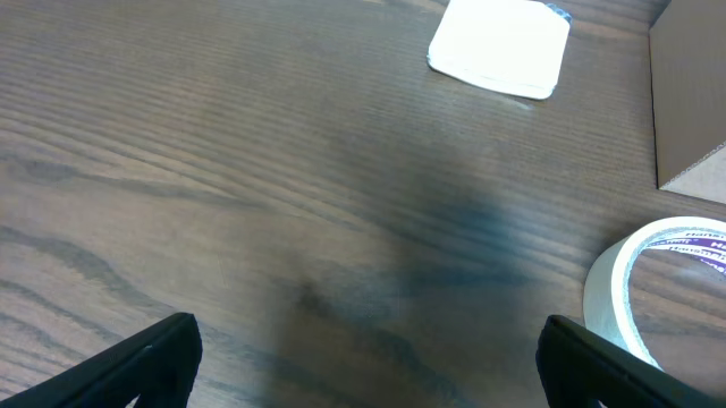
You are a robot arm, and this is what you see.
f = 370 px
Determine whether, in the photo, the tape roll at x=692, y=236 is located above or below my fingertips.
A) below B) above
B
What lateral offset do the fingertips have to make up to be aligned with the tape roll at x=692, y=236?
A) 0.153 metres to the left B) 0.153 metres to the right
B
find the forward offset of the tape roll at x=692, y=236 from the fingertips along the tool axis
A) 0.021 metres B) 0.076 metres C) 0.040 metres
B
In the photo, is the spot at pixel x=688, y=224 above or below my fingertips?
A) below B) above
B
